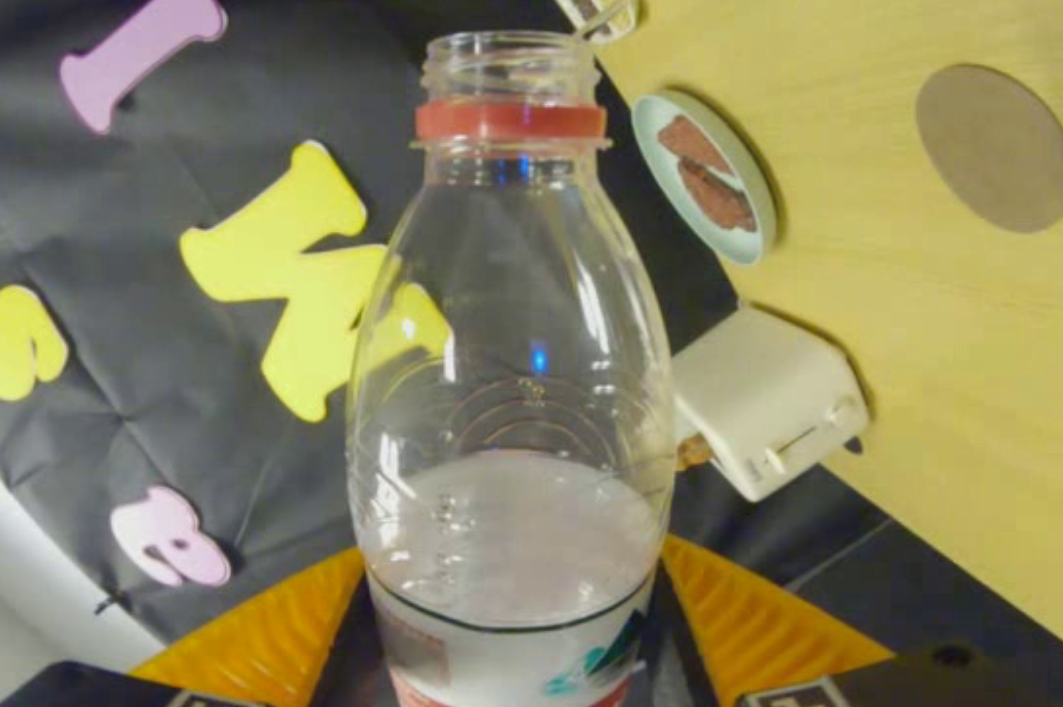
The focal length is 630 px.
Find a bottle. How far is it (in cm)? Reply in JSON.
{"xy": [507, 424], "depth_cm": 9.1}
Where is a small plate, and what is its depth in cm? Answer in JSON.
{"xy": [663, 106], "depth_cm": 51.7}
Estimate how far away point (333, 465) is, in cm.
82.1
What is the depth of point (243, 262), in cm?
79.0
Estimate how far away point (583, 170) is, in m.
0.10
